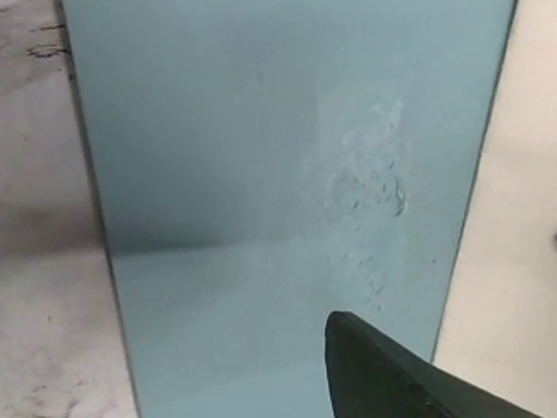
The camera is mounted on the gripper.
### Estimate the camera's range to pixel (61, 62). Give it in inches. Answer in JSON.
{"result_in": 5.0}

### Find the distance between pixel (117, 262) and pixel (18, 172). Give it in inches. Answer in JSON.
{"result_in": 1.3}

### depth of pixel (6, 33)
Give it in inches. Answer in JSON.
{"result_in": 4.7}

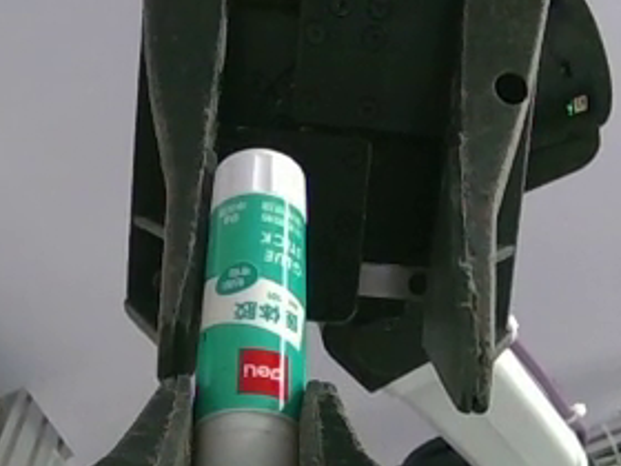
### Estimate the camera's range to pixel (495, 36). Give it in inches. Answer in JSON.
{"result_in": 8.1}

### Find the distance between pixel (207, 225) and pixel (72, 187). Give it in inches. Answer in JSON.
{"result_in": 24.0}

### depth of pixel (72, 187)
Give it in inches. Answer in JSON.
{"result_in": 29.6}

